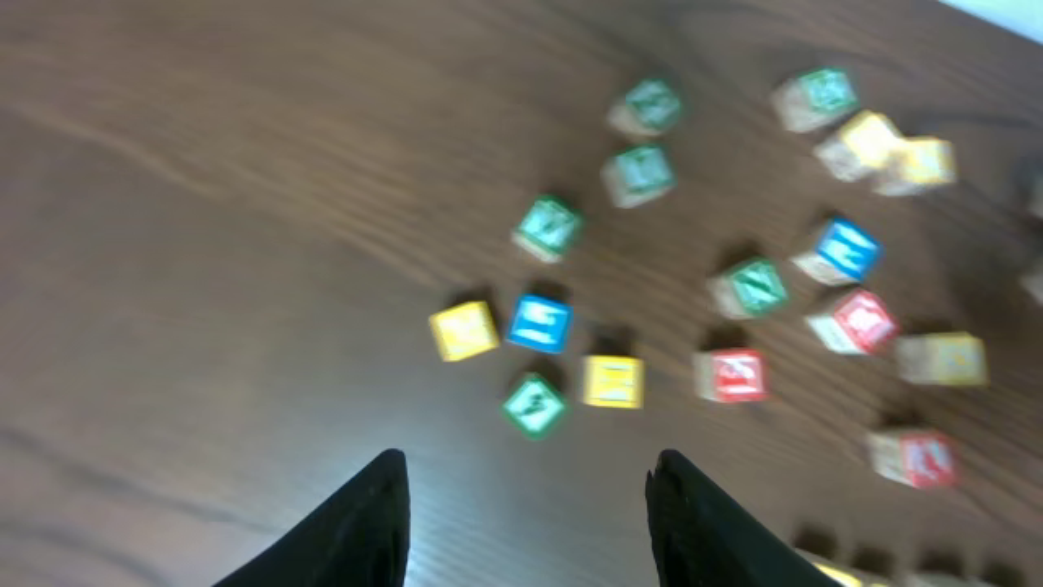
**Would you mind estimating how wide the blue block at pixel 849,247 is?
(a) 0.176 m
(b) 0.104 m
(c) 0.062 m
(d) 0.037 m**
(d) 0.037 m

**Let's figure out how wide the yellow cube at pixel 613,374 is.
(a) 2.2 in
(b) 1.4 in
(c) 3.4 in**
(b) 1.4 in

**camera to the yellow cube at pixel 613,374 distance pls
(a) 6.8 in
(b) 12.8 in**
(b) 12.8 in

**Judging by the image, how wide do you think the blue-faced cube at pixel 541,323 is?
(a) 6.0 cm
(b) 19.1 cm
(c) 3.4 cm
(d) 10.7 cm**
(c) 3.4 cm

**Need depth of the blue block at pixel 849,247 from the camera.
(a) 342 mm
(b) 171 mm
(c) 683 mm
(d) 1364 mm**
(a) 342 mm

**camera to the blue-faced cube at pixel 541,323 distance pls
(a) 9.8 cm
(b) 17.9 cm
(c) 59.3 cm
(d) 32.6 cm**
(d) 32.6 cm

